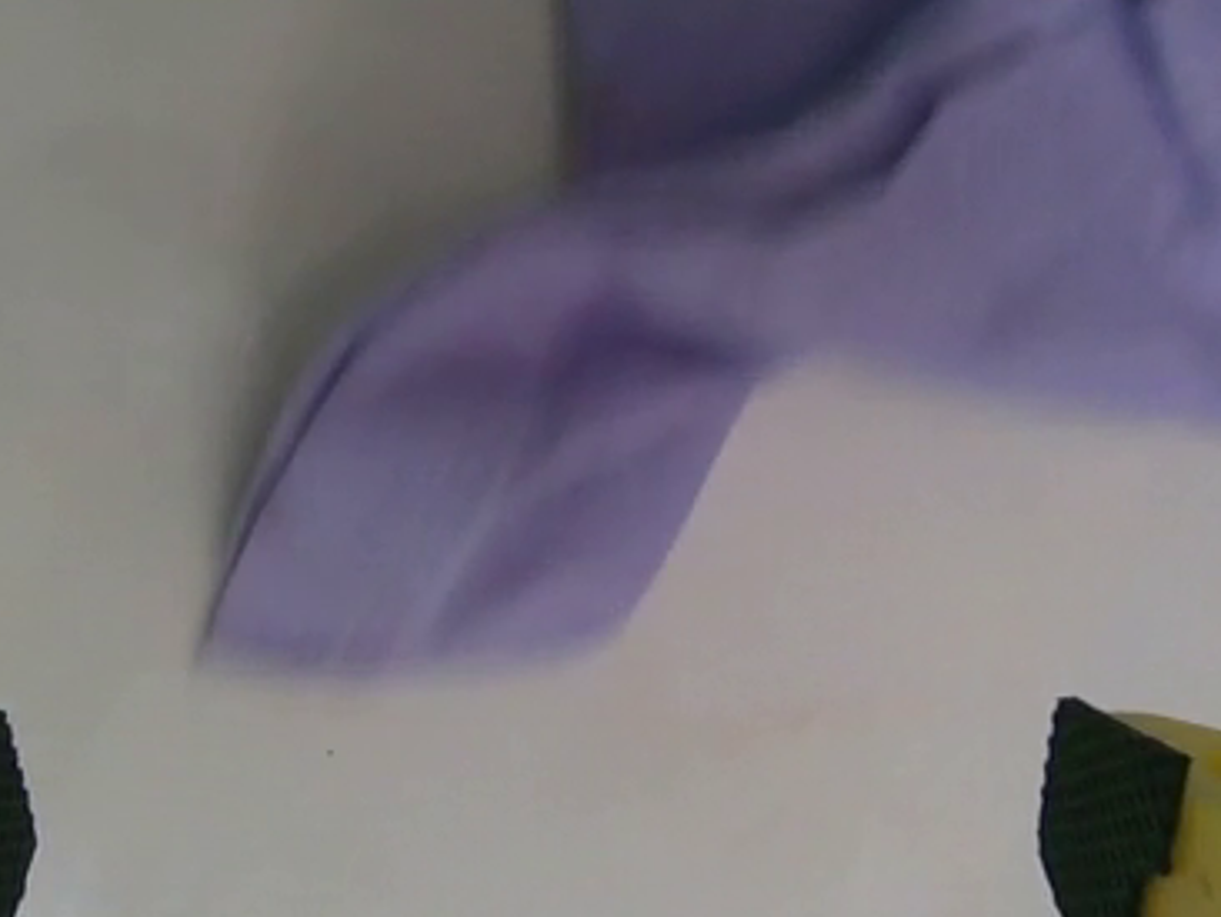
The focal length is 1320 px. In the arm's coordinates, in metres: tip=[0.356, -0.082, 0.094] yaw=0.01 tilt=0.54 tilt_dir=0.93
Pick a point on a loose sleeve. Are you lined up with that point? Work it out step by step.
Loose sleeve: at (475, 465)
Where the gripper would land: (324, 562)
Offset right in the picture ≈ 0.019 m
Offset up in the picture ≈ 0.012 m
Picture right, in the arm's axes = (cos(yaw), sin(yaw)) = (cos(0.01), sin(0.01)) = (1.000, 0.010)
Picture up, in the arm's axes = (-sin(yaw), cos(yaw)) = (-0.010, 1.000)
Move = offset right · picture right + offset up · picture up = 0.019 · (1.000, 0.010) + 0.012 · (-0.010, 1.000) = (0.019, 0.012) m
Goal = tip + move = (0.356, -0.082) + (0.019, 0.012) = (0.375, -0.070) m
Distance to move = √(0.019² + 0.012²) = 0.022 m
Lined up (within 0.02 m)? 0.022 ≥ 0.02, so no
